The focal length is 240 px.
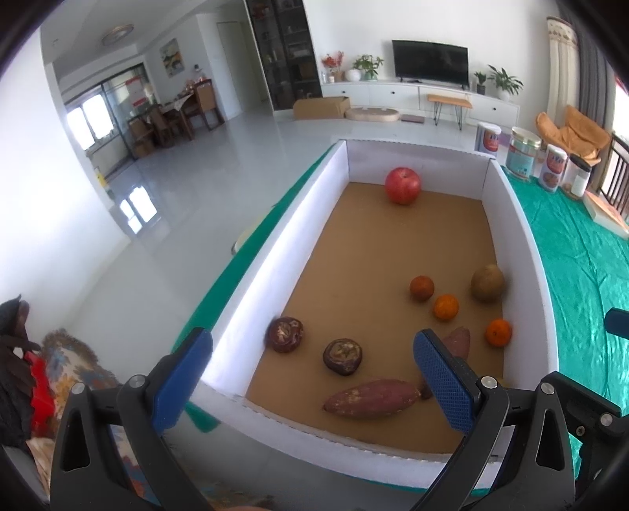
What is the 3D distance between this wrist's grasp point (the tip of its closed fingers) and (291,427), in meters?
0.076

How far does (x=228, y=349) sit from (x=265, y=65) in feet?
11.894

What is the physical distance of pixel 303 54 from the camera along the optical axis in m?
2.232

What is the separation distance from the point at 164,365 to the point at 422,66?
314.3 cm

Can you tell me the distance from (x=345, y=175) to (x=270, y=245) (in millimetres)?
278

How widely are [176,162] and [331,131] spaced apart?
199.6 centimetres

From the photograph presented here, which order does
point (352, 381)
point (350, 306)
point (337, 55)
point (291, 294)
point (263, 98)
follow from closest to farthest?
point (352, 381), point (350, 306), point (291, 294), point (337, 55), point (263, 98)

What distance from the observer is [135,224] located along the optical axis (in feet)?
5.839

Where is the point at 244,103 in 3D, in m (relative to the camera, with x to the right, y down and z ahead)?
(-1.233, -2.891, 3.700)

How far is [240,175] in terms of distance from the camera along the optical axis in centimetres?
192.1

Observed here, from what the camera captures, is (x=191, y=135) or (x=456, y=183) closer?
(x=456, y=183)

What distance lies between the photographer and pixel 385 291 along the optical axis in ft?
0.999

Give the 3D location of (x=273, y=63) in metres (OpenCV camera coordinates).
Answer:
(-0.516, -2.649, 2.438)

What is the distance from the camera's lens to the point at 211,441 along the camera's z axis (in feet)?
1.995

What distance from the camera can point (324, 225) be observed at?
0.403 meters

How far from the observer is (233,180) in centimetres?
188.7

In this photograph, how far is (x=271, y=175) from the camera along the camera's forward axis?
1811 millimetres

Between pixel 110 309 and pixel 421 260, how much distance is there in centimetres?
171.1

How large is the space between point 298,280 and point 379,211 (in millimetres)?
193

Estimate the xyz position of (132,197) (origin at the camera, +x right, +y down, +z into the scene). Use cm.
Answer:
(-215.1, -76.0, 226.6)

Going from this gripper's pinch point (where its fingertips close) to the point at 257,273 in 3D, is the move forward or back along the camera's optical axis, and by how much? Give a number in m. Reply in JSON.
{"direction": "forward", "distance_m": 0.102}

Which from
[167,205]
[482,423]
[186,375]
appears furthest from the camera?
[167,205]

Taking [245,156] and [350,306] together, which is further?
[245,156]

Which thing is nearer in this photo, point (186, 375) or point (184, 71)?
point (186, 375)

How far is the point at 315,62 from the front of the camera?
227.0 centimetres

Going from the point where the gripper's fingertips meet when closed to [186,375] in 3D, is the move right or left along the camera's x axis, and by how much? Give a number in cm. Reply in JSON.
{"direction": "left", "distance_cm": 4.6}

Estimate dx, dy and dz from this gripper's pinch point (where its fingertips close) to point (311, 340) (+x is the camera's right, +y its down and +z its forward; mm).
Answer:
(0, 60, 148)
